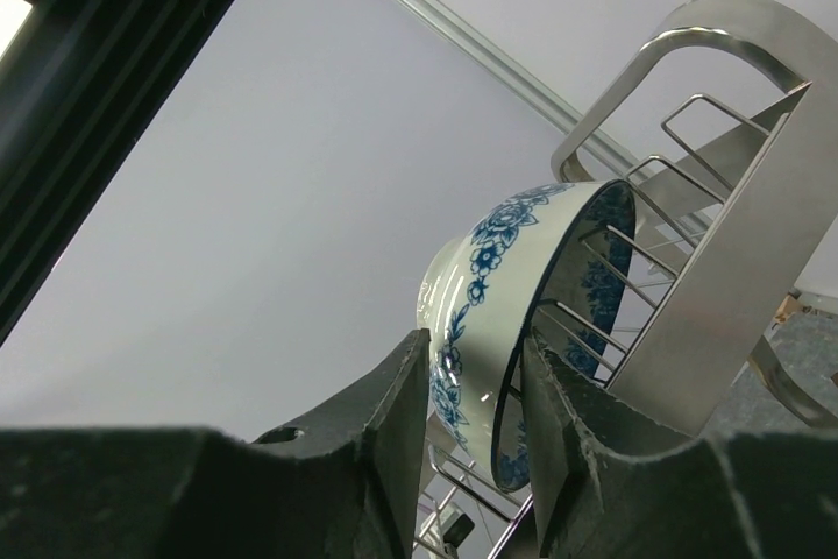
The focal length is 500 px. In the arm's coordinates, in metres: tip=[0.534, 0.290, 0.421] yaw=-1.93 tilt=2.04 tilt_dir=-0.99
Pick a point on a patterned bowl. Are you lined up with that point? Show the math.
Patterned bowl: pixel (520, 264)
Where the gripper would land if lowered straight down: (474, 337)
Gap right in the image ≈ 0.026 m
Gap up in the image ≈ -0.003 m
Image right, in the arm's axes = (cos(yaw), sin(yaw)) = (cos(-1.93), sin(-1.93)) = (-0.352, -0.936)
Image up, in the arm's axes = (-sin(yaw), cos(yaw)) = (0.936, -0.352)
Move = gap right × image right + gap up × image up = 0.026 × (-0.352, -0.936) + (-0.003) × (0.936, -0.352) = (-0.012, -0.023) m
Goal = tip + move = (0.534, 0.290) + (-0.012, -0.023) = (0.522, 0.267) m
Length of the move = √((-0.012)² + (-0.023)²) = 0.026 m
Lined up (within 0.02 m)? 0.026 ≥ 0.02, so no
